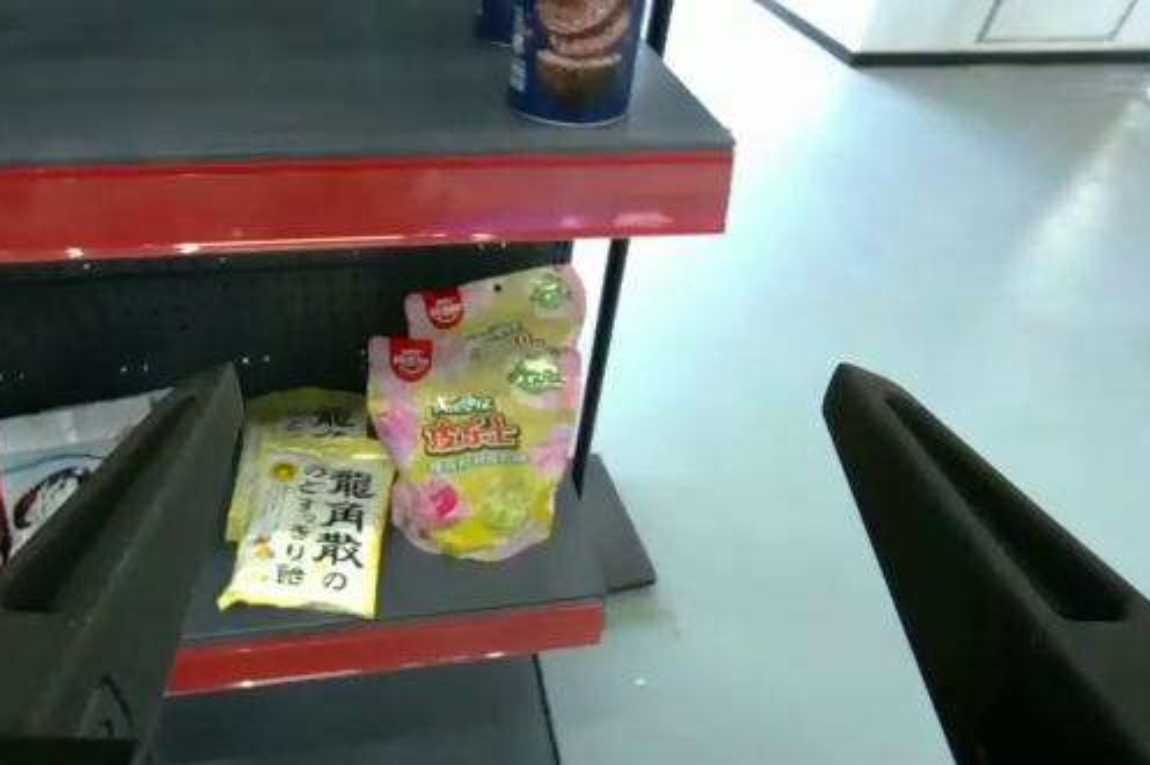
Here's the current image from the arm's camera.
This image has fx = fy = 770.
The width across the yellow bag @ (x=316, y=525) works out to 12 centimeters.
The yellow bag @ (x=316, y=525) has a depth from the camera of 70 centimeters.
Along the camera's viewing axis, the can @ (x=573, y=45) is 37 centimeters out.
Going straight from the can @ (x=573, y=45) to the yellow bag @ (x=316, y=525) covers 47 centimeters.
